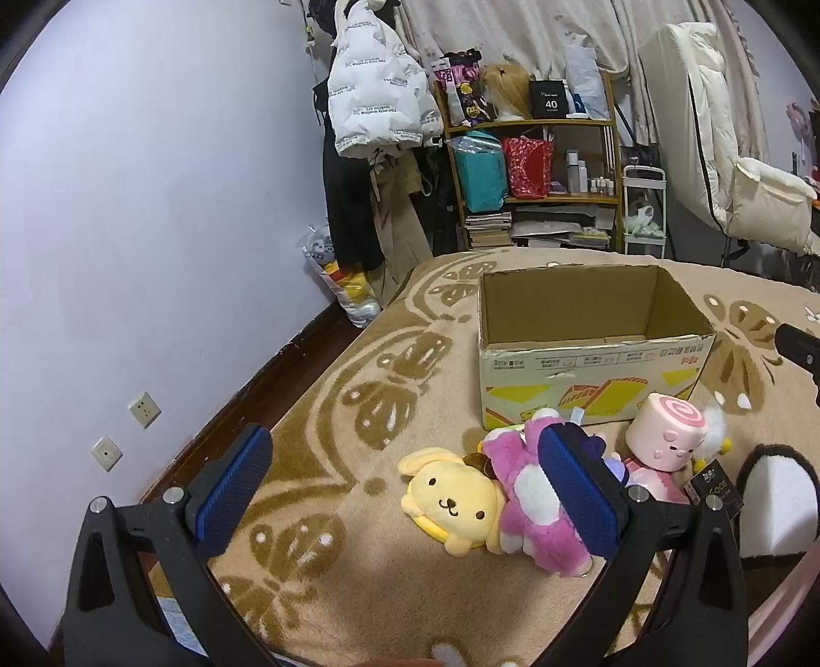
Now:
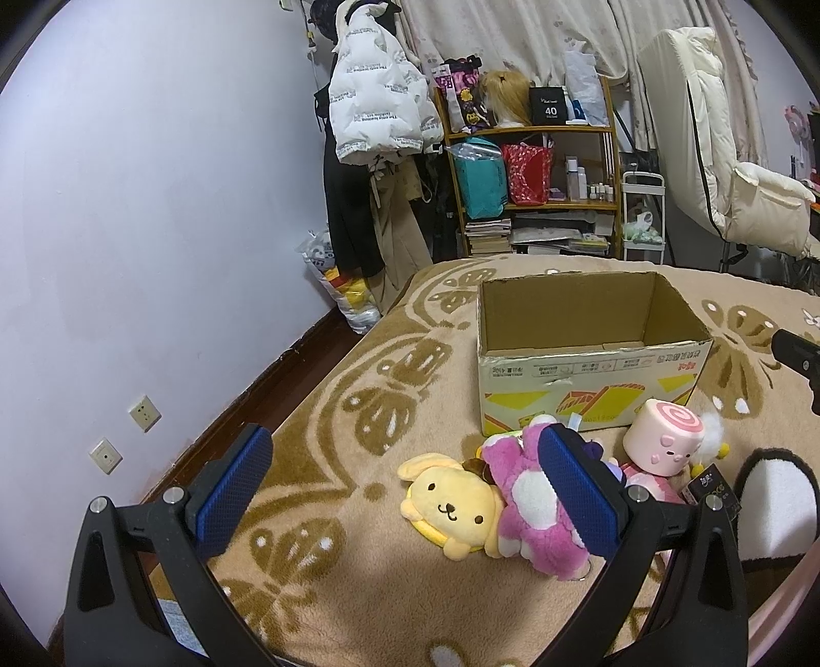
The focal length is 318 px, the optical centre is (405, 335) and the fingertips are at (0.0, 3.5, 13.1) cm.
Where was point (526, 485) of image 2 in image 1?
[529, 480]
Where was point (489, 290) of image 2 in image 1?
[490, 282]
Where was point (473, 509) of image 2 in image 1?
[475, 505]
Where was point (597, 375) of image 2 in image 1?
[600, 368]
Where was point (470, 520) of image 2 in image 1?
[472, 515]
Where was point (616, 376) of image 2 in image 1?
[619, 370]
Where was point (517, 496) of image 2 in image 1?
[520, 491]
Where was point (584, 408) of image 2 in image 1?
[587, 401]
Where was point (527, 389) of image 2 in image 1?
[529, 382]
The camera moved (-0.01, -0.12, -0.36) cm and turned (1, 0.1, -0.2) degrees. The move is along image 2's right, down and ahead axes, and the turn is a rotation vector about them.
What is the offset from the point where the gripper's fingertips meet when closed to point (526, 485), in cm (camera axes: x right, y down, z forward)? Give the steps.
Match in image 1: (529, 480)
Lens distortion: too large to triangulate
Depth ≈ 17.8 cm
Right of the camera ≈ 7.8 cm
Down from the camera ≈ 9.7 cm
Offset = (right, down, depth) - fingertips = (7.8, 9.7, 17.8) - (0.0, 3.5, 13.1) = (7.8, 6.2, 4.7) cm
Between the fingers? no
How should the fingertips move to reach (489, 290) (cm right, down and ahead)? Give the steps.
Match in image 1: (490, 282)
Lens distortion: small
Corrected for the turn = (490, 282) rotated by (-1, -0.1, 0.2) degrees = (489, 288)
Disparity in y = 288 - 290 = -2 px, too small to triangulate
Depth ≈ 36.2 cm
Right of the camera ≈ 9.8 cm
Down from the camera ≈ -5.3 cm
Offset = (right, down, depth) - fingertips = (9.8, -5.3, 36.2) - (0.0, 3.5, 13.1) = (9.8, -8.8, 23.1) cm
Between the fingers? no
